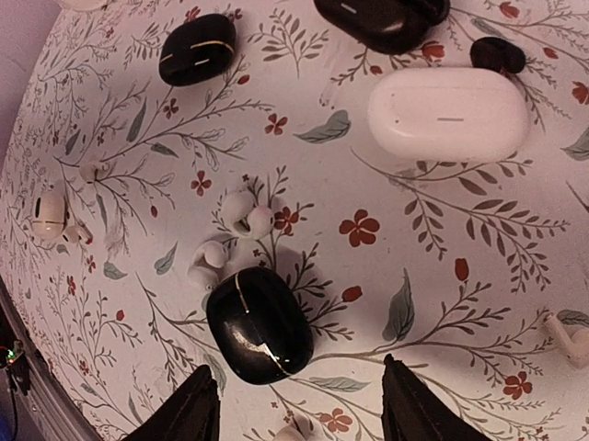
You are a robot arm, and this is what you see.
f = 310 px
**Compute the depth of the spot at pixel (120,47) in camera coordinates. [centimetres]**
Roughly 22.9 centimetres from the viewpoint.

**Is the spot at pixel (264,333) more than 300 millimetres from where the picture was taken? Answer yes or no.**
No.

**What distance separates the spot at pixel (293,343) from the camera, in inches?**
That's 4.8 inches.

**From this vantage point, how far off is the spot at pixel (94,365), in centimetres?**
Roughly 21.2 centimetres from the viewpoint.

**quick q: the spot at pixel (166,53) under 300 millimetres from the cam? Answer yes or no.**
Yes.

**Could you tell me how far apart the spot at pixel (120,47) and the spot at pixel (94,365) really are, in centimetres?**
~28.6 centimetres

